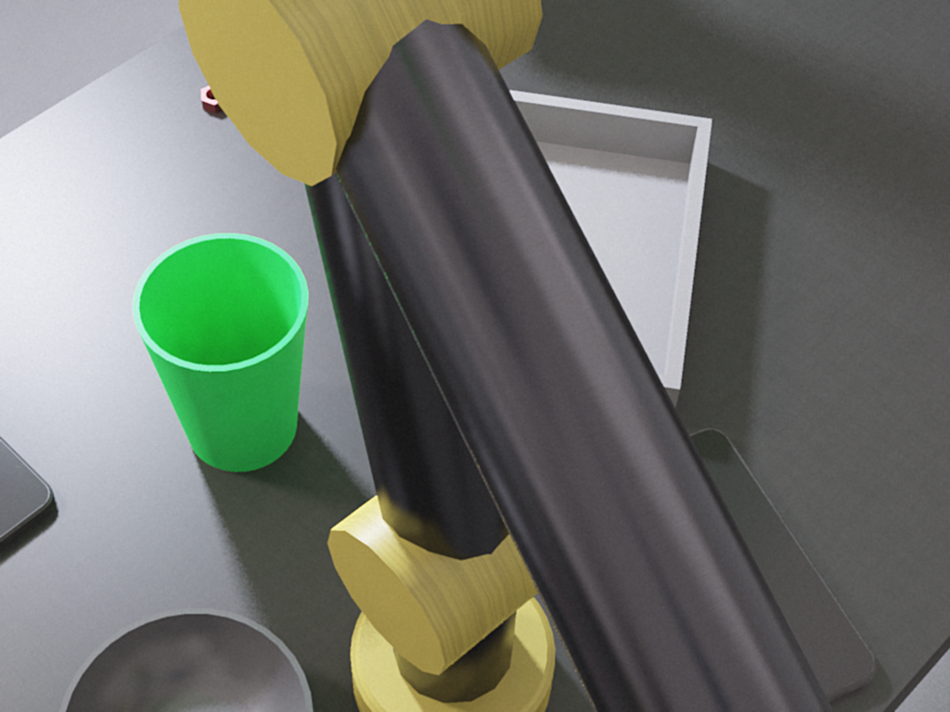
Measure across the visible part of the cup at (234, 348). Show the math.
True size ≈ 7.9 cm
Endpoints: (161, 382), (306, 316)
Size in pixels = √((306 − 161)² + (382 − 316)²) = 159 px
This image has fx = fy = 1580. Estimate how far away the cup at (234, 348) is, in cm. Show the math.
Distance from the camera = focal length × true size ÷ size in pixels = 1580 × 7.9 ÷ 159 = 78.5 cm
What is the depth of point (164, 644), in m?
0.76
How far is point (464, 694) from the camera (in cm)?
72.4
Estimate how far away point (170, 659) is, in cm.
76.4
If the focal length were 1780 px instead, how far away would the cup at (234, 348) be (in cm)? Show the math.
Distance from the camera = focal length × true size ÷ size in pixels = 1780 × 7.9 ÷ 159 = 88.4 cm
